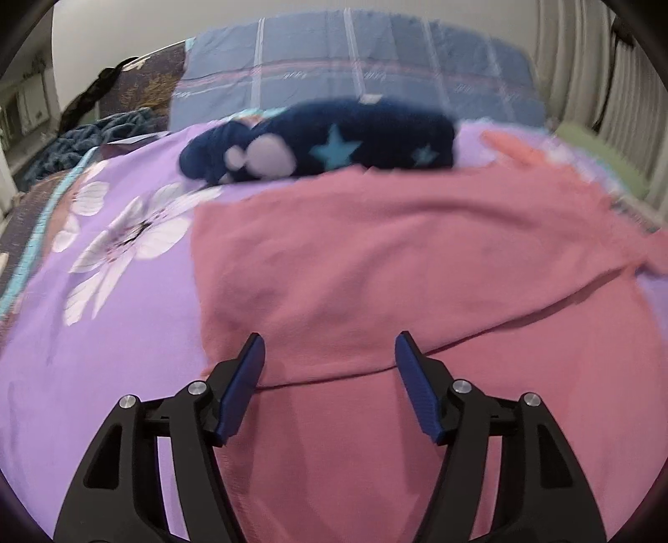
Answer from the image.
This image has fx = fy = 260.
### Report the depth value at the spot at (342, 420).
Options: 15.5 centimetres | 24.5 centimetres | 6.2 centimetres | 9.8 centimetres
9.8 centimetres

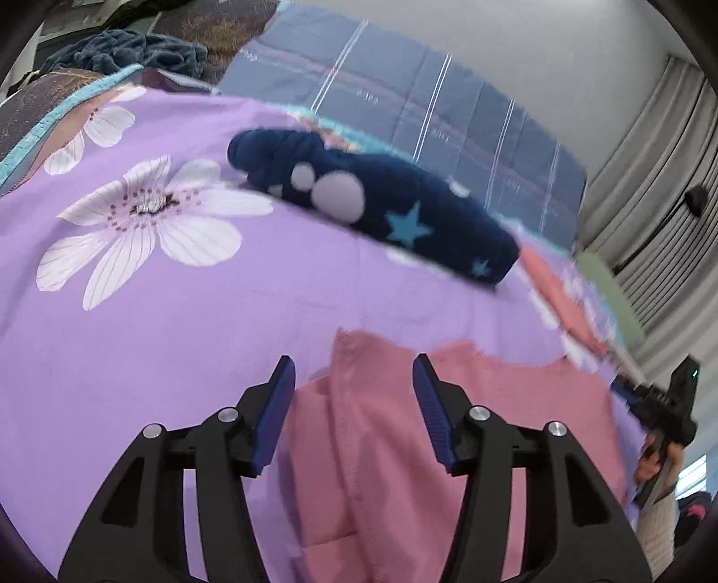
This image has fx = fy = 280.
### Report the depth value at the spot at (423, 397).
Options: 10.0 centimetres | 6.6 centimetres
10.0 centimetres

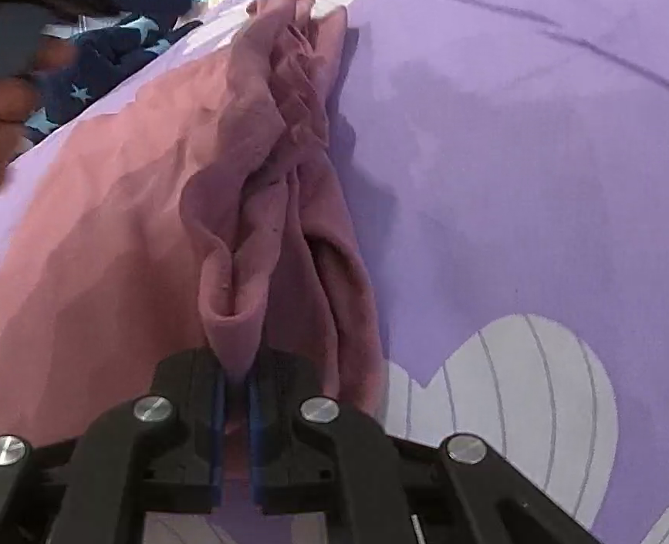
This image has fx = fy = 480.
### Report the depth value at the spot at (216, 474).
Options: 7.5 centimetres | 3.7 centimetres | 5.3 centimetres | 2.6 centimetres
7.5 centimetres

